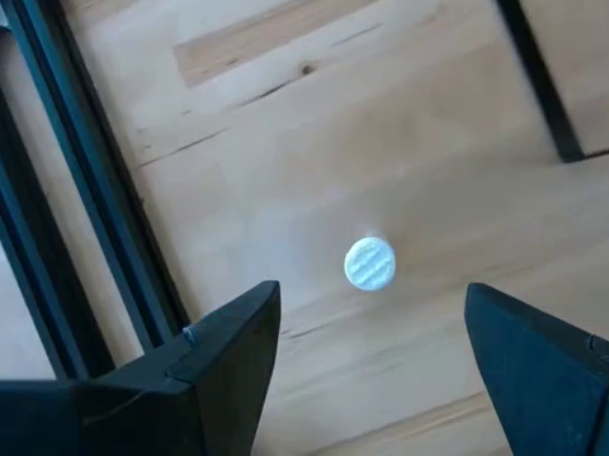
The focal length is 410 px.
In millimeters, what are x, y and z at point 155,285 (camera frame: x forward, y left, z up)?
(226, 79, -31)

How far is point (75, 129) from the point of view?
232 millimetres

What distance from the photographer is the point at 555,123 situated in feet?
0.65

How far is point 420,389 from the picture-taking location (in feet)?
0.73

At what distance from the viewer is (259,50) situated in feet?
0.75

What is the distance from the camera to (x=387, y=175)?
22.0 centimetres

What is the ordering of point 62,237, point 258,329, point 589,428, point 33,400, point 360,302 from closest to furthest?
1. point 33,400
2. point 589,428
3. point 258,329
4. point 360,302
5. point 62,237

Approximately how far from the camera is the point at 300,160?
229 millimetres

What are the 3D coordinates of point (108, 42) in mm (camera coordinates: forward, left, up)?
(243, 110, 105)

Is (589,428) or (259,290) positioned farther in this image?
(259,290)

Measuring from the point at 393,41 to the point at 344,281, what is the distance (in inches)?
5.23

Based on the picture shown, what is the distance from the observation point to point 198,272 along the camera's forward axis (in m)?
0.24

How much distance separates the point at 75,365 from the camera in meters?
0.23

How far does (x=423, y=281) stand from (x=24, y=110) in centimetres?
25.0

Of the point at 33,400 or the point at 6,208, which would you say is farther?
the point at 6,208

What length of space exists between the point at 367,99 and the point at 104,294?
0.19m

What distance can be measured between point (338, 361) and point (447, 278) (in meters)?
0.08

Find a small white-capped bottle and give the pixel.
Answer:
(369, 265)
